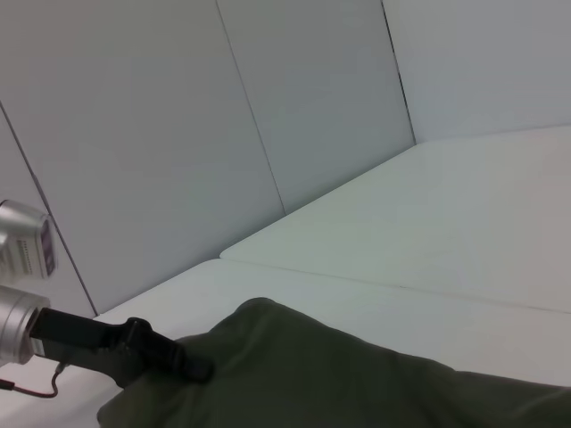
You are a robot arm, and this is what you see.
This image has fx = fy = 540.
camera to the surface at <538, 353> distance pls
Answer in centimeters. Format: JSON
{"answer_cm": 41}

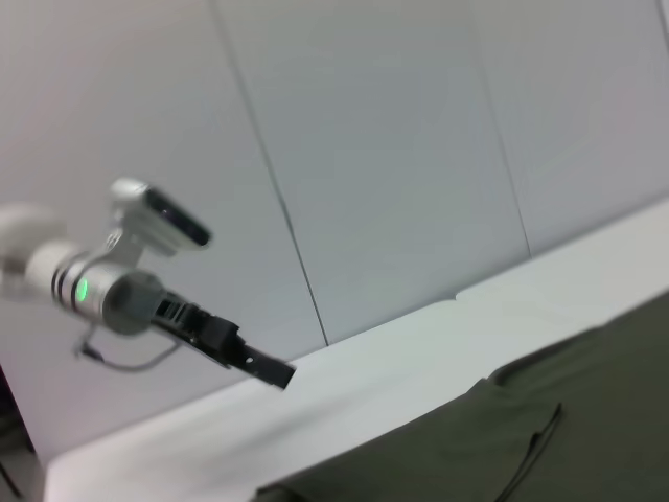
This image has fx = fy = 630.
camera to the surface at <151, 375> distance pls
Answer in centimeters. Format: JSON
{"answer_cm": 87}

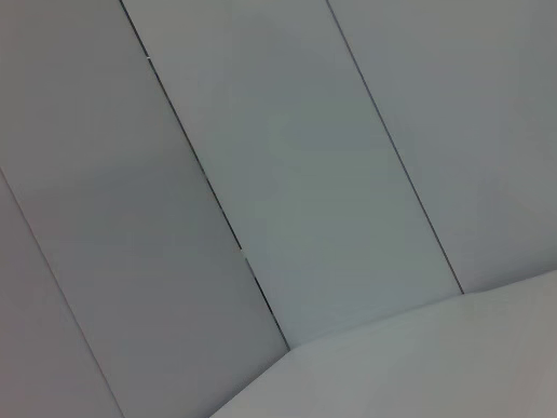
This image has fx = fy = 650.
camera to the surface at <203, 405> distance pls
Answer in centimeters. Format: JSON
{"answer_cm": 114}

